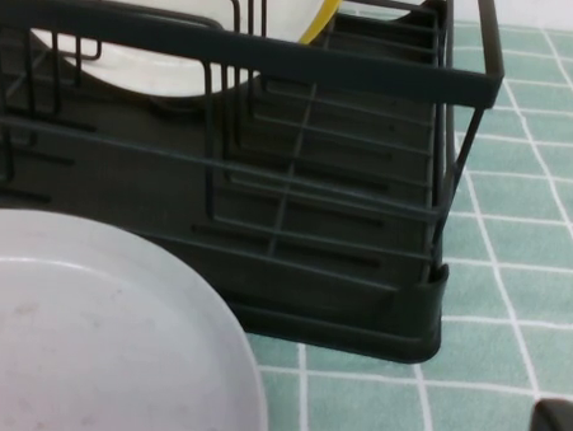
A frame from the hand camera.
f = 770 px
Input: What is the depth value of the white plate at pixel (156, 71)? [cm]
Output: 43.4 centimeters or so.
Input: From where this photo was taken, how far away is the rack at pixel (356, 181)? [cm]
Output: Around 39.7 centimeters.
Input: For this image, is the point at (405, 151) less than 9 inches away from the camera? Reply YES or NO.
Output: NO
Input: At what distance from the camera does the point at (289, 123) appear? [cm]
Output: About 42.2 centimeters from the camera.
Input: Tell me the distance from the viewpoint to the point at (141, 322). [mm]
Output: Looks like 296 millimeters.
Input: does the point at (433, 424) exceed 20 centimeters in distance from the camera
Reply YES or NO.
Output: YES
